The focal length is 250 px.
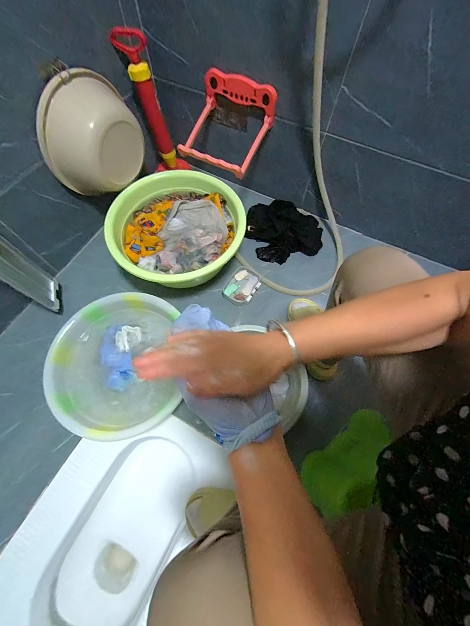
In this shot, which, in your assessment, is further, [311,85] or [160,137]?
[160,137]

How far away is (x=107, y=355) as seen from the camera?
666mm

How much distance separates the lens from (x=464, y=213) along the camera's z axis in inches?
28.84

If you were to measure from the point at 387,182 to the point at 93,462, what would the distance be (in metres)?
1.181

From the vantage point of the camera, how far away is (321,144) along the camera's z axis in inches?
29.72

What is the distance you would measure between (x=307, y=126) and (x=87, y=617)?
55.03 inches

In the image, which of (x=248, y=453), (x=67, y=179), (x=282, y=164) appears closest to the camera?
(x=248, y=453)

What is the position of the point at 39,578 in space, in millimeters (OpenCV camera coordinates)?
(-451, 613, 583)

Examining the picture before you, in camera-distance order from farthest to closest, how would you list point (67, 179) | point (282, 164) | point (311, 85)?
point (282, 164), point (67, 179), point (311, 85)

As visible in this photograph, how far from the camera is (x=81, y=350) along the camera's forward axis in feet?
2.134

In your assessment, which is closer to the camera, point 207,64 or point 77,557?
point 77,557

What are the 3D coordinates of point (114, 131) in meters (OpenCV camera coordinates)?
(-0.335, -0.505, 0.685)

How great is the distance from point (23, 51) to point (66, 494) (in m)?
1.053

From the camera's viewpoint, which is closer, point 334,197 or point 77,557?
point 77,557

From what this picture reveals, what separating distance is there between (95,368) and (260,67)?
2.965 ft

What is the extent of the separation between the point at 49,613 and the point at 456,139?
144.0 centimetres

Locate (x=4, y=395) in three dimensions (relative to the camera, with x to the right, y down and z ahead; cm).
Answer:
(-62.5, 22.5, 67.6)

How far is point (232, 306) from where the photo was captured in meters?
0.804

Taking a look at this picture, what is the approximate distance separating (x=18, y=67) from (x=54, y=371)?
685mm

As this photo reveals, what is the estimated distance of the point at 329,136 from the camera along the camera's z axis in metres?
0.723

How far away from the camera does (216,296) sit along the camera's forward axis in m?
0.806

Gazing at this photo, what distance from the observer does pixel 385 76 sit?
0.545 metres

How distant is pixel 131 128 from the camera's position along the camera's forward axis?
0.697 metres
